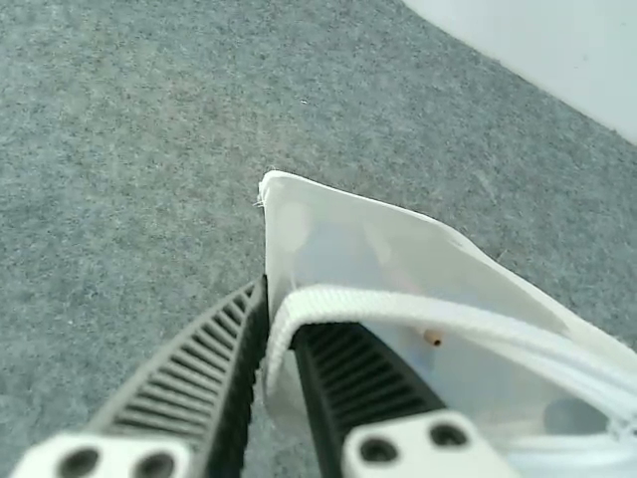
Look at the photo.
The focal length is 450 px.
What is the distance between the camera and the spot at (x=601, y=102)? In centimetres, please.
44.3 centimetres

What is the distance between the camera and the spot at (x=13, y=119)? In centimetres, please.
31.0 centimetres

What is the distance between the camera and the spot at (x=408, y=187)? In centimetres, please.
36.3 centimetres

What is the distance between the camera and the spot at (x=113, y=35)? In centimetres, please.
36.0 centimetres

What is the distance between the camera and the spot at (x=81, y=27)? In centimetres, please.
35.6 centimetres

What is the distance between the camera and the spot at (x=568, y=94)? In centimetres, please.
45.4 centimetres

